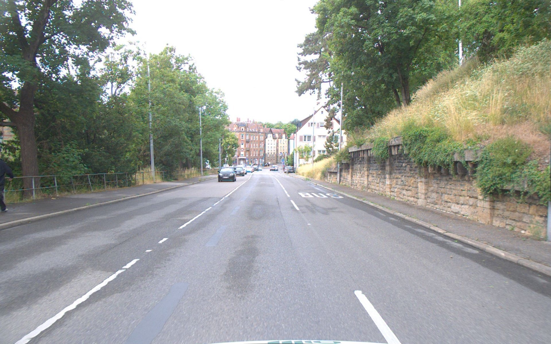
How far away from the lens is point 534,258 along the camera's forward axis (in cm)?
790

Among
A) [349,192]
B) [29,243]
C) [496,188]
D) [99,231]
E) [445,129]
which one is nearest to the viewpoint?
[29,243]

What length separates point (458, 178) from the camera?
47.4ft

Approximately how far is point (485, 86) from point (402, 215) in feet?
18.2

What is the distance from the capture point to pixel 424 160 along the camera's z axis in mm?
16591

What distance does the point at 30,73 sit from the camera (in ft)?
55.1

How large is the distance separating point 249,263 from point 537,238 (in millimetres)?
6211

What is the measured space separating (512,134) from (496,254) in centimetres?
448

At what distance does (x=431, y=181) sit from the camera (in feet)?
55.6

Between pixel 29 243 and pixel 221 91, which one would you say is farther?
pixel 221 91

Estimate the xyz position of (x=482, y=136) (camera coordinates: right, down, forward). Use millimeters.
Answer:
(5860, -909, 13400)

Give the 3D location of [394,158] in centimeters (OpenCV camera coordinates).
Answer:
(547, -47, 2220)

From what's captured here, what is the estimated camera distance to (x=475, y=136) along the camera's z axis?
13.2 metres

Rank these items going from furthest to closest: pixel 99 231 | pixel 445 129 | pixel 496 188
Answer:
pixel 445 129 > pixel 496 188 > pixel 99 231

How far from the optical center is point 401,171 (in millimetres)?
20915

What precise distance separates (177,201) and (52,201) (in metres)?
4.77

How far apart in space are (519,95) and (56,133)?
72.4ft

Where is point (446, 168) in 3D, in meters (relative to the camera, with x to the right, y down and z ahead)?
(5.46, -0.02, 15.15)

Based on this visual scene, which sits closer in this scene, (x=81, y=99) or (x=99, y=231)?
(x=99, y=231)

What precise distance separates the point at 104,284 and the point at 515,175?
9.02m

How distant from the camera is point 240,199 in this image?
20.7 m

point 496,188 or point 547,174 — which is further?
point 496,188

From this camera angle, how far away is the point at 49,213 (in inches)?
552
